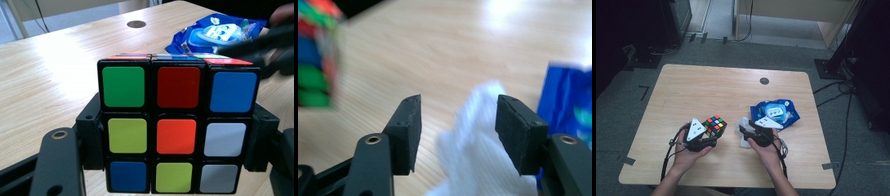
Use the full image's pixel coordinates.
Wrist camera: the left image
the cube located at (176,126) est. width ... 16 mm
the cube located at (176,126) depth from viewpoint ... 74 mm
